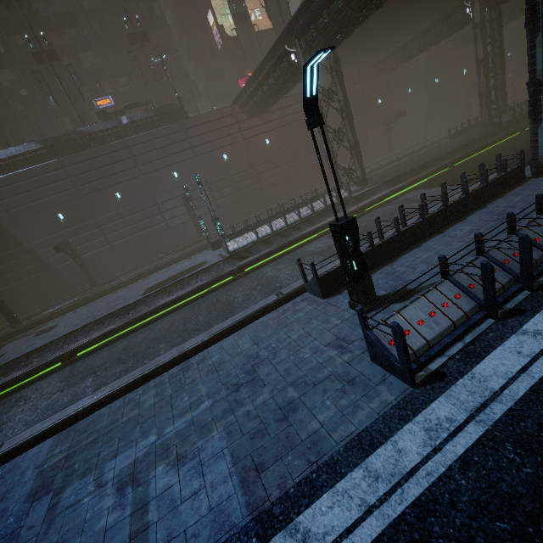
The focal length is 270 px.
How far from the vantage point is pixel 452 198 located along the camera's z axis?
1391 cm

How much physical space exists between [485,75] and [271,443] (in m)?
38.1

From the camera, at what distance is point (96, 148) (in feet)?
86.0

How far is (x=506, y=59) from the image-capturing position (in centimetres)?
4650

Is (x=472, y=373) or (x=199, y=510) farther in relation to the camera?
(x=472, y=373)

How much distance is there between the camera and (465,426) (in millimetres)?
3850

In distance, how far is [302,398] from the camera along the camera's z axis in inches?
210

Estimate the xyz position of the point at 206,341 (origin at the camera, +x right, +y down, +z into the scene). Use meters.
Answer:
(-2.33, 2.51, 9.73)

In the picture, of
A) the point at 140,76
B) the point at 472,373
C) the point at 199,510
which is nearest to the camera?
the point at 199,510

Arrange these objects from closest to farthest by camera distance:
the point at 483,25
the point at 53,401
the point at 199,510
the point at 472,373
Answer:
the point at 199,510
the point at 472,373
the point at 53,401
the point at 483,25

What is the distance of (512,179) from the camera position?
442 inches

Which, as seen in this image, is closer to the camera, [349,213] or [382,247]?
[382,247]

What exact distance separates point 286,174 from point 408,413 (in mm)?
33375

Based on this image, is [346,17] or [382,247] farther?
[346,17]

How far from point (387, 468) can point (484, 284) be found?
3.77 m

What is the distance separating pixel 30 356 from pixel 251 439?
16.4 metres

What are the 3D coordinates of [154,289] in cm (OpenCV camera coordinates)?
(-745, 117, 1734)

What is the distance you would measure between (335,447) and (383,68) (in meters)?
45.0

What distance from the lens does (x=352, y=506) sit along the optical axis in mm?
3477

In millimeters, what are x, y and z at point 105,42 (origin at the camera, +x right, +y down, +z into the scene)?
(-20600, -28398, 33719)

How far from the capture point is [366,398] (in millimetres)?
4824

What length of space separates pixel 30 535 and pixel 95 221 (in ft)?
92.0

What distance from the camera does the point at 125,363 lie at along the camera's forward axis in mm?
11922
